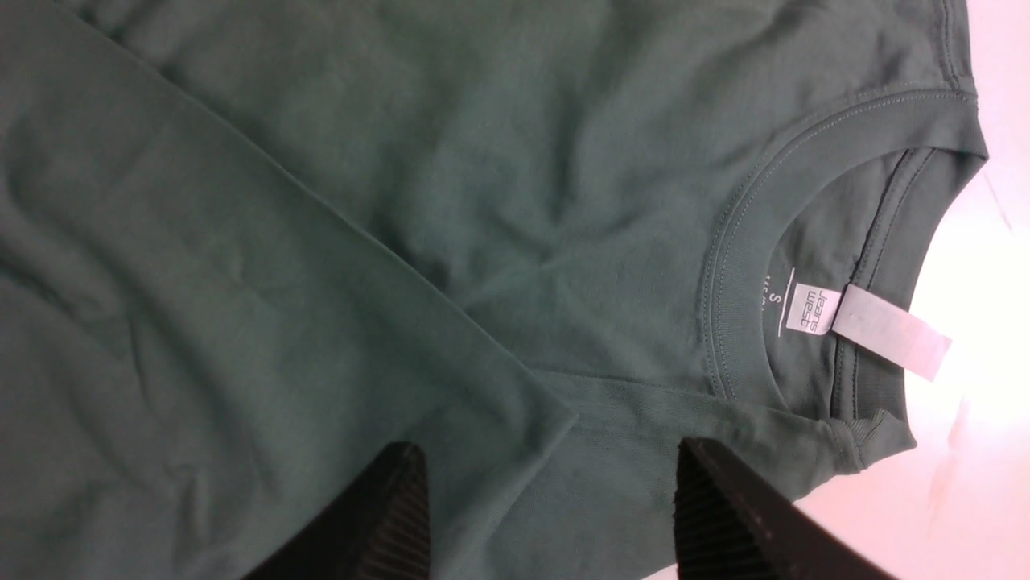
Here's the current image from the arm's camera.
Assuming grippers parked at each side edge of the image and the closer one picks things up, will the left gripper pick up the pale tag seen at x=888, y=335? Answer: no
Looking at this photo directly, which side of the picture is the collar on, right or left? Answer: right
